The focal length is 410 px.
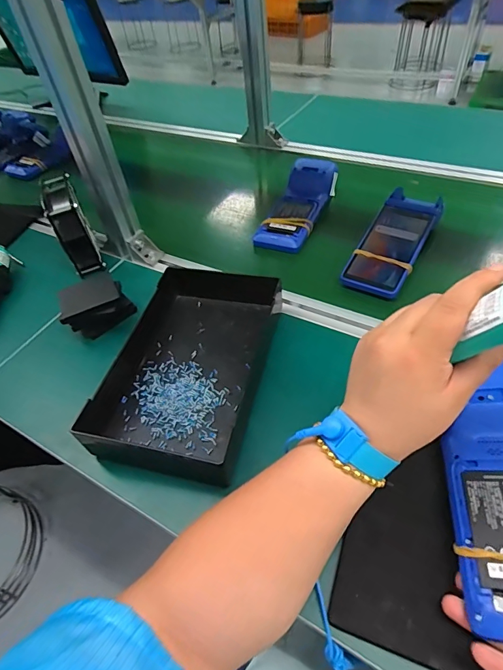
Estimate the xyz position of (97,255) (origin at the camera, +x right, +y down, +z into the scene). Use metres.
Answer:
(-0.245, -0.127, 0.645)

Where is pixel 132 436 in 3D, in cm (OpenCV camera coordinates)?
(-12.8, 11.0, 43.9)

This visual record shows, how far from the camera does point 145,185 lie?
1443mm

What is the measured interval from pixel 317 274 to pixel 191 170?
99.0cm

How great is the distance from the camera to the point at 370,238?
1.978 feet

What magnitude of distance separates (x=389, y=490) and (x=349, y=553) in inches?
2.63

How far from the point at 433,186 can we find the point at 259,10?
18.09 inches

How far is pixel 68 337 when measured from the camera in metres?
0.62

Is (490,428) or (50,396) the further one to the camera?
(50,396)

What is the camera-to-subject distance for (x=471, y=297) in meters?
0.26

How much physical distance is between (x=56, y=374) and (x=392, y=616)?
1.794 feet

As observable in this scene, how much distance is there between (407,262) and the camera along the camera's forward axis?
1.844 feet

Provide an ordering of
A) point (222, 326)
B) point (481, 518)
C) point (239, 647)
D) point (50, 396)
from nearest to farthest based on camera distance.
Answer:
1. point (239, 647)
2. point (481, 518)
3. point (222, 326)
4. point (50, 396)

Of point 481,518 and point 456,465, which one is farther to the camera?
point 456,465

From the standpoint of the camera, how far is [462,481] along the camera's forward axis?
0.35m

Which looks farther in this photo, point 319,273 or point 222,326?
point 319,273

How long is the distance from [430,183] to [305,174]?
245 millimetres

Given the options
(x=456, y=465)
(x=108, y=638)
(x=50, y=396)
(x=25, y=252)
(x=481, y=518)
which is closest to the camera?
(x=108, y=638)

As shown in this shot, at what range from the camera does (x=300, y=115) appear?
1.09 metres

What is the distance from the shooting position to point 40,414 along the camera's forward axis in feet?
2.09

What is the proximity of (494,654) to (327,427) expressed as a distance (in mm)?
179

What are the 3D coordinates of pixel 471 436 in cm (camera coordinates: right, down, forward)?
(20.0, 9.2, 36.7)

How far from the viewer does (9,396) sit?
0.58 metres
